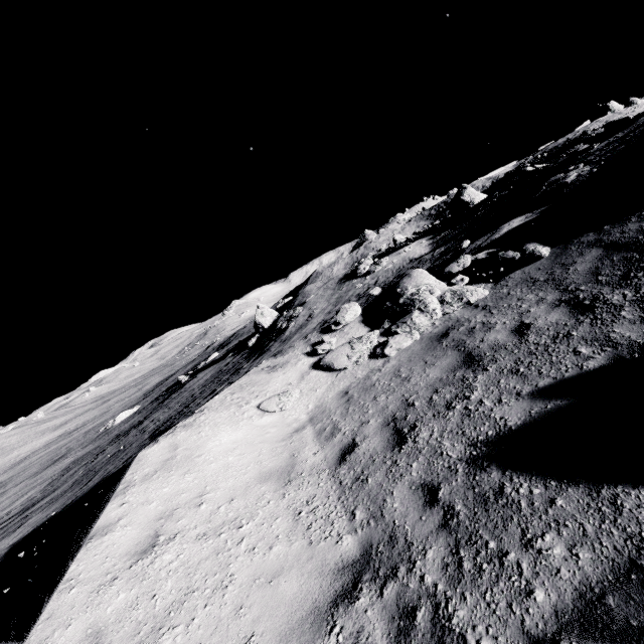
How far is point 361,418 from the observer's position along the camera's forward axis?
6.62 m

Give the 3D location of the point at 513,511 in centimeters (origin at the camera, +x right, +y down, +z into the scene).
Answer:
(199, 197, 334)

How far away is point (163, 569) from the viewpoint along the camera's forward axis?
4375 mm

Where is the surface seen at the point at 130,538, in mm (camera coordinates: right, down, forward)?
(-2967, 3357, 4984)

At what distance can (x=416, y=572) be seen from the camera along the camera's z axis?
3328 millimetres

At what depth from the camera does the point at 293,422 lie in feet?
25.9

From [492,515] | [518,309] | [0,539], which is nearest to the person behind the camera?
[492,515]

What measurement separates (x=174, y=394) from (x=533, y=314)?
47.5 metres

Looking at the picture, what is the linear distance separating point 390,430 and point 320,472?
1443mm

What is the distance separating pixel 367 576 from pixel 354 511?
96 centimetres

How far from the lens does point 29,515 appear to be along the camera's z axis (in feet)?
93.6

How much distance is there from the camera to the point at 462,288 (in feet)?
30.6

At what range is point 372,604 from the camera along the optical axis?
3248mm

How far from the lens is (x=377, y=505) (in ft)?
14.3

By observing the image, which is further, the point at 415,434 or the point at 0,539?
the point at 0,539

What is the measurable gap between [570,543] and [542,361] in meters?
2.99

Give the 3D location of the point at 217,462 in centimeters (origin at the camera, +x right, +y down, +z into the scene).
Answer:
(-216, 291, 668)

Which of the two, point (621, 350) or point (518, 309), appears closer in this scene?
point (621, 350)

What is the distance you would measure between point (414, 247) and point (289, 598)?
1270 inches

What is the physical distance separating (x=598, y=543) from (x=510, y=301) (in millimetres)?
5901

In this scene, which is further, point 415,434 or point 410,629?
point 415,434

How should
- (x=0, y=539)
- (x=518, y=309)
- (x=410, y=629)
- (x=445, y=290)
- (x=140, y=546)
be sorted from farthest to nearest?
(x=0, y=539), (x=445, y=290), (x=518, y=309), (x=140, y=546), (x=410, y=629)

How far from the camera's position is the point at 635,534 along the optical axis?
2646 mm
